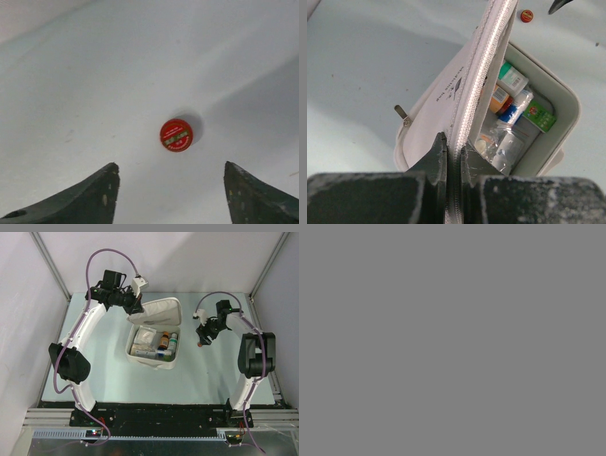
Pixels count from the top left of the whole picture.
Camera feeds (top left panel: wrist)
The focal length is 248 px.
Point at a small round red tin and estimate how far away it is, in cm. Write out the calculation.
Position in the image: (176, 135)
Edges: (160, 135), (193, 135)
Apparent size = 193 - 160 = 33 px
Physical size ~ 2.6 cm
Depth = focal length * physical size / apparent size = 248 * 2.6 / 33 = 19.5 cm
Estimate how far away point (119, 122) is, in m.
0.200
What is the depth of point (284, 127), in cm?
18.8
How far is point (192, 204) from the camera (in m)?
0.215
